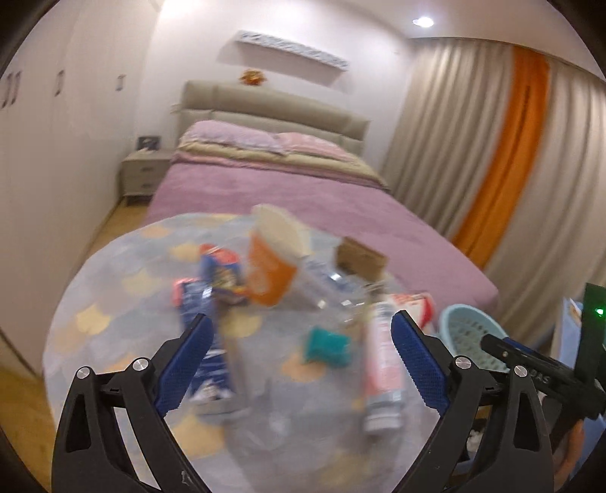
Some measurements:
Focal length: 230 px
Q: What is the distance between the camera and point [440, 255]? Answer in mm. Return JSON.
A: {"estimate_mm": 1111}
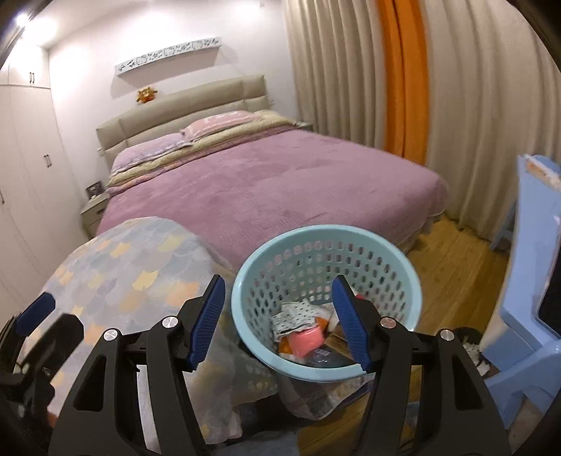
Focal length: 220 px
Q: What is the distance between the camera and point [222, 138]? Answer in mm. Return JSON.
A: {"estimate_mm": 1578}
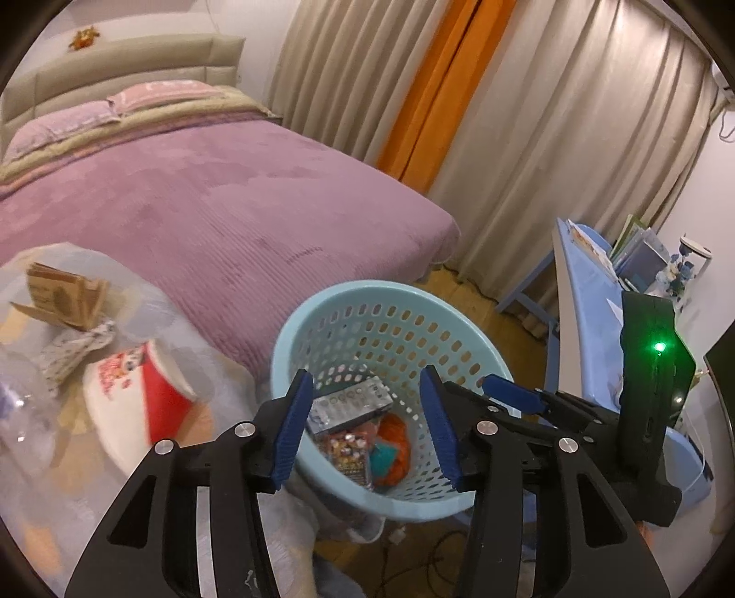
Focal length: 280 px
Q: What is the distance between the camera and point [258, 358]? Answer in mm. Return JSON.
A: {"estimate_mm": 416}
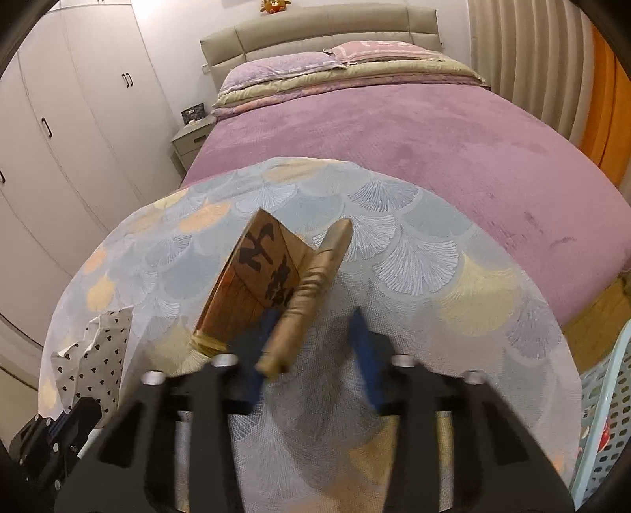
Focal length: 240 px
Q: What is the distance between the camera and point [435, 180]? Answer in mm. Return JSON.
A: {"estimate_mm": 469}
